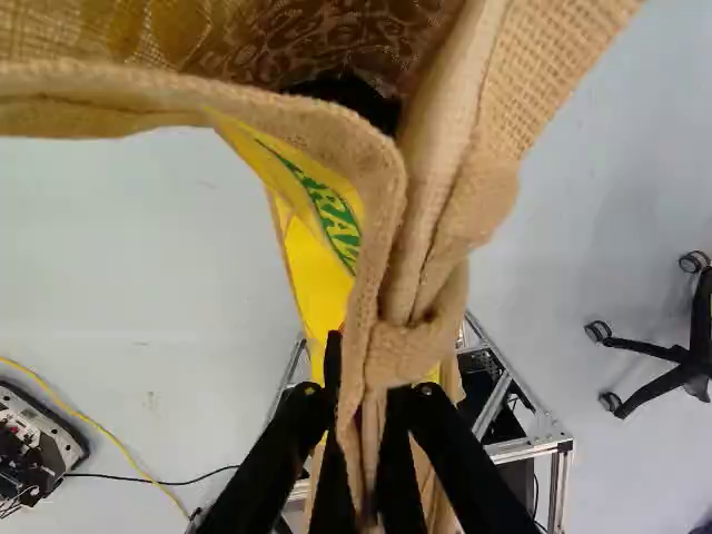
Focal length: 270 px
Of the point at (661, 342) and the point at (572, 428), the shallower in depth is the point at (661, 342).
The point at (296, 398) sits 12 centimetres from the camera.
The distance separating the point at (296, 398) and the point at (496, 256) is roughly 89 centimetres.
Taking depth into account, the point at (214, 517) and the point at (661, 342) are 150 centimetres apart.
